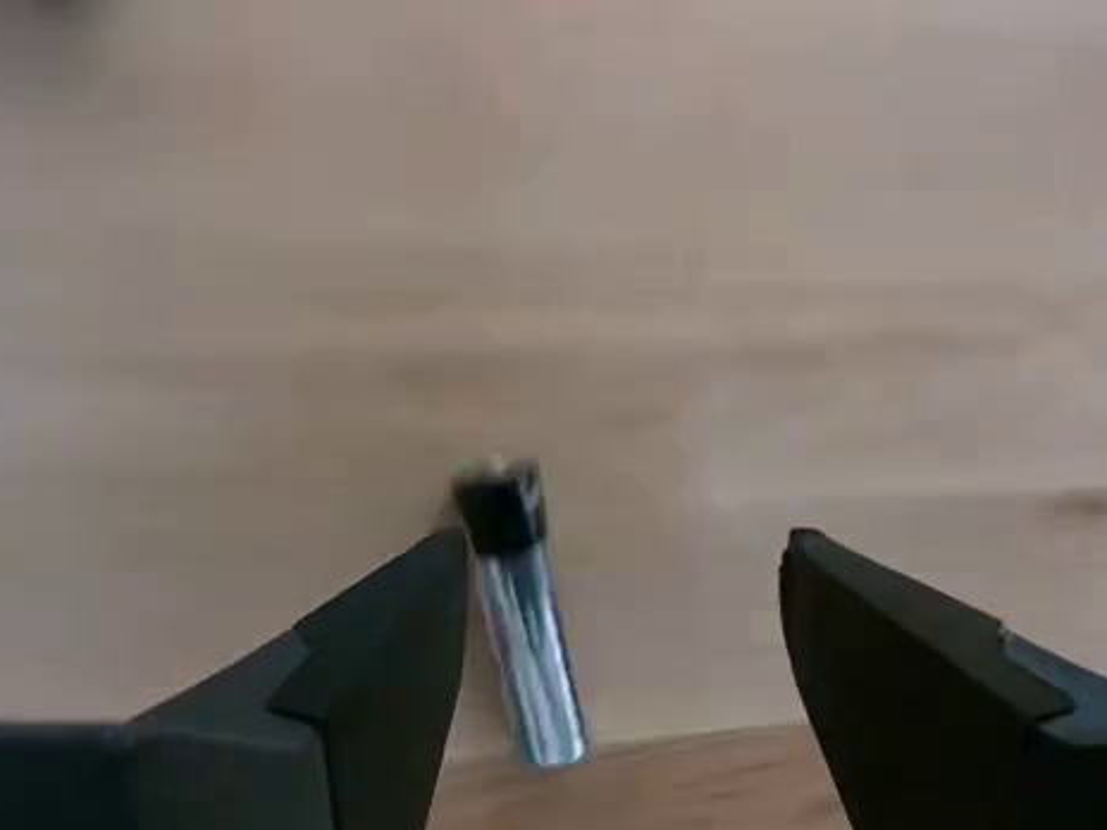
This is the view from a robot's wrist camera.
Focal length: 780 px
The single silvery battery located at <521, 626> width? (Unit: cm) roughly 1.2 cm
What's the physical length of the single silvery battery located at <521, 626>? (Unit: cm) roughly 5.6 cm
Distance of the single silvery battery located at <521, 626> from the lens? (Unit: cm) roughly 13.5 cm
